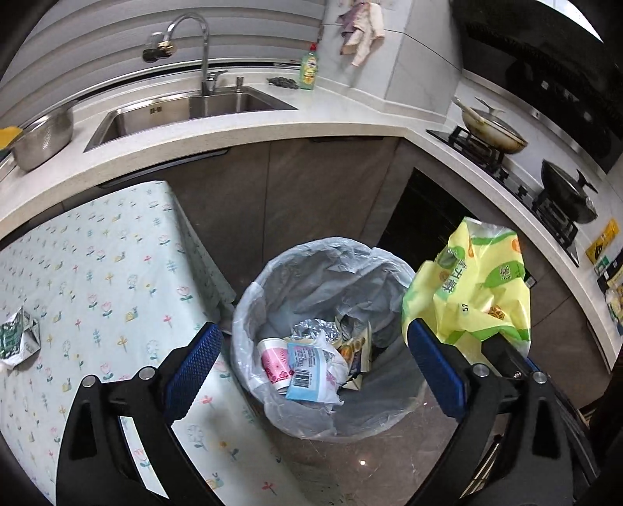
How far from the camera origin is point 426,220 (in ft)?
2.677

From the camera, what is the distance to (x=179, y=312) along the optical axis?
22.7 centimetres

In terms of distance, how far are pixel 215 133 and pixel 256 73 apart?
66.7 cm

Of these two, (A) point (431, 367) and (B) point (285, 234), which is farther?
(B) point (285, 234)

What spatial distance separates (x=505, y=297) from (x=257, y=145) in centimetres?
53.3

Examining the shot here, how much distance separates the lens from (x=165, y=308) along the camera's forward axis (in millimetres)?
225

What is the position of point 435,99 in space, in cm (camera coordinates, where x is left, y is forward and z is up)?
(-59.8, 88.1, 74.7)

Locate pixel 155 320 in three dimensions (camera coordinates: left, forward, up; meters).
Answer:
(0.170, 0.213, -0.074)

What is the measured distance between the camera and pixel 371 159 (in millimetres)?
766

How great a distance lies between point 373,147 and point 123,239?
0.739 m

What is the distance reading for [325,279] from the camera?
369 millimetres

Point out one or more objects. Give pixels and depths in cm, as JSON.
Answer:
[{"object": "blue packet", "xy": [310, 374], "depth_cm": 30.3}, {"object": "bin", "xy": [249, 311], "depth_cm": 24.8}, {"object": "pink cup", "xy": [275, 364], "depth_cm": 34.0}, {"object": "table", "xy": [117, 249], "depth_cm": 25.9}]

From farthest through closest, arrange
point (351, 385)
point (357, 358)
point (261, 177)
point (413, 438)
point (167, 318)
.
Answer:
point (413, 438) > point (261, 177) > point (357, 358) > point (351, 385) > point (167, 318)

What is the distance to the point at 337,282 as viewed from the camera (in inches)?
14.47

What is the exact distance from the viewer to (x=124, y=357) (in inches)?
6.89

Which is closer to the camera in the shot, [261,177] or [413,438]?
[261,177]

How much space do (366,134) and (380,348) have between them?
23.07 inches

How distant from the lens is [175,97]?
2.094ft
